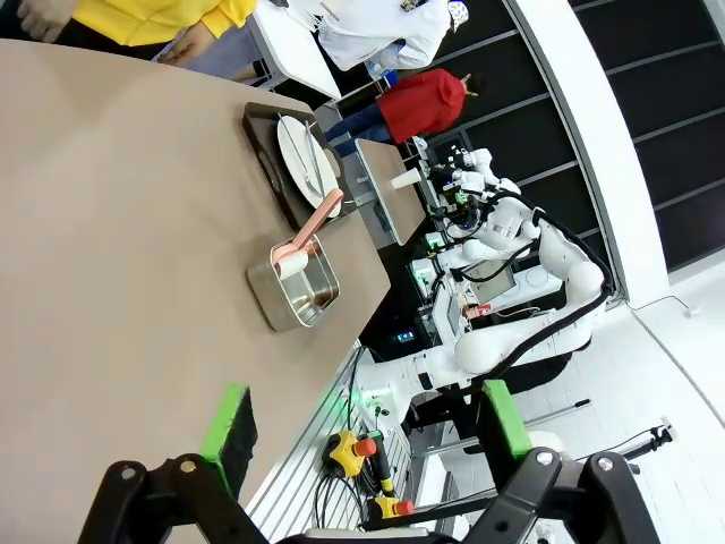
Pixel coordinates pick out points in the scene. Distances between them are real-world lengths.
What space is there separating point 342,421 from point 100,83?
2.849 feet

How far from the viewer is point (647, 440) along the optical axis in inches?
23.72

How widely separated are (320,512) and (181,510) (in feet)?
2.505

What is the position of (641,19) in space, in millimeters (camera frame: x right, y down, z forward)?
(3189, -2943, 3214)

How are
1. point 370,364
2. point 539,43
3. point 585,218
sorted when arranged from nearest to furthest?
point 370,364, point 539,43, point 585,218

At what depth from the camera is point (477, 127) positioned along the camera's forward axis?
14.210ft

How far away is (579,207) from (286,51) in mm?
4234

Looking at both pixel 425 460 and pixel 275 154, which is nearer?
pixel 275 154

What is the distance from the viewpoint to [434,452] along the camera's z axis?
4.269 feet

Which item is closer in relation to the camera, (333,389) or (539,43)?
(333,389)

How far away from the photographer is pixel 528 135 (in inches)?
165.54

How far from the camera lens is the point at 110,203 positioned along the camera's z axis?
15.13 inches

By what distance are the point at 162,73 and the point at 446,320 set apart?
6.910 feet

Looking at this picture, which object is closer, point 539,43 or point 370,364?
point 370,364

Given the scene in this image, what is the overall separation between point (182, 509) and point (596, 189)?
4891mm

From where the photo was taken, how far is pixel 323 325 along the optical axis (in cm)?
74.3

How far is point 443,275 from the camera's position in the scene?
234.3 cm

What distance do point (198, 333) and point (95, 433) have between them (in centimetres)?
18.5

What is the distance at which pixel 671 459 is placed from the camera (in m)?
2.144

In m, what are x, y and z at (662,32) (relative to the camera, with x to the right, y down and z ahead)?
(3.455, -2.829, 3.180)

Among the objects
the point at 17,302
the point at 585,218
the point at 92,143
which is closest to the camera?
the point at 17,302

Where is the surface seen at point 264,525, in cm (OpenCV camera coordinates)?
(-16.5, 41.9, 60.0)

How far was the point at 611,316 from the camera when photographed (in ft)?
13.867
